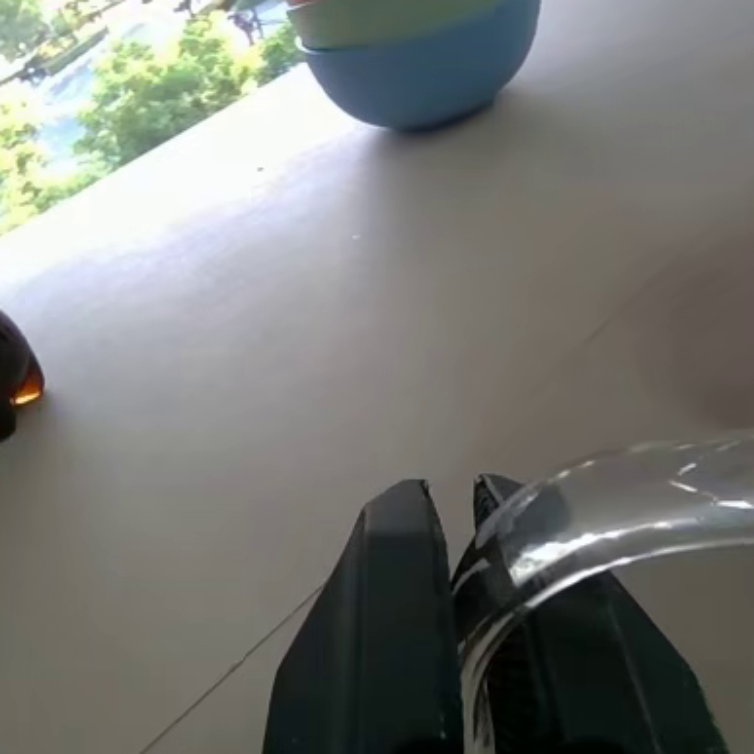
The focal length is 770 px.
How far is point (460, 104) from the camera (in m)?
0.38
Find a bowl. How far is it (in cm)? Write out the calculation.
Location: (419, 82)
Edge pixels: (331, 98), (535, 33)
Apparent size = sqrt((535 - 331)^2 + (98 - 33)^2) = 214 px
Real size ≈ 10.7 cm
Depth = focal length * real size / apparent size = 770 * 10.7 / 214 = 38.5 cm
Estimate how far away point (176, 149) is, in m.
0.50
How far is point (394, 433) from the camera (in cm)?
23.3
